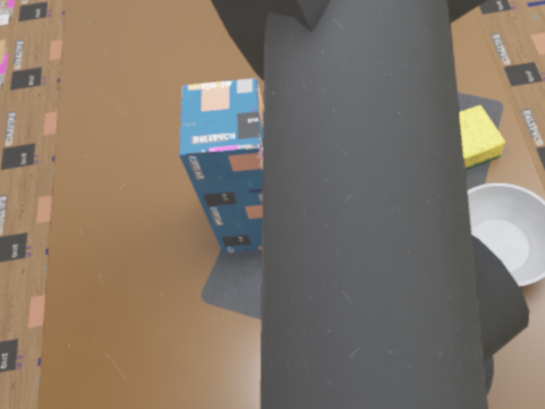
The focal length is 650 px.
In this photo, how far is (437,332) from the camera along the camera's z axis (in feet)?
0.677

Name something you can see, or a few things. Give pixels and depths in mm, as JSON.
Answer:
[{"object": "bowl", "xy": [517, 229], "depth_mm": 694}, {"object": "box", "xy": [226, 158], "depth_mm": 568}]

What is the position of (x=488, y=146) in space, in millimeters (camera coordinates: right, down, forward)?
(244, -65, 718)

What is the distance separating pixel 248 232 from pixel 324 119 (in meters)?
0.464

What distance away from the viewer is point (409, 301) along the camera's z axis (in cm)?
20.6

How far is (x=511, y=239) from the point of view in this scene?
68.9cm

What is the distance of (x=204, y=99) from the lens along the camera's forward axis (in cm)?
58.9

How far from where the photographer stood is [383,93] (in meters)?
0.229

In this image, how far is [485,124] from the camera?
2.407 ft

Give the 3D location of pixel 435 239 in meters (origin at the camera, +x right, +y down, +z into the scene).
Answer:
(0.055, 0.012, 0.217)

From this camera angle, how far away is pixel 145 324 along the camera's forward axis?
70.1 centimetres

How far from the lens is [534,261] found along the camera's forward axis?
66.8cm
